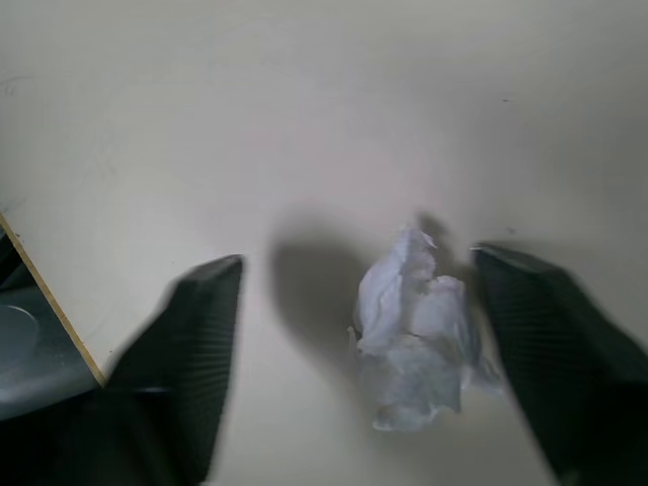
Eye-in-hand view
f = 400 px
> depth of pixel [206, 279]
Answer in centimeters.
~8.0 centimeters
> i need the depth for the crumpled paper wad located at [418, 329]
Answer in centimeters.
~9.6 centimeters
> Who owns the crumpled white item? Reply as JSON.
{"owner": null, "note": "can't tell from the photo"}
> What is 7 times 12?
It's 84.
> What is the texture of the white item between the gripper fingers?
It looks crumpled and wrinkled, with many folds.
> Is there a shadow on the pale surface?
Yes, there is a shadow on the pale surface.
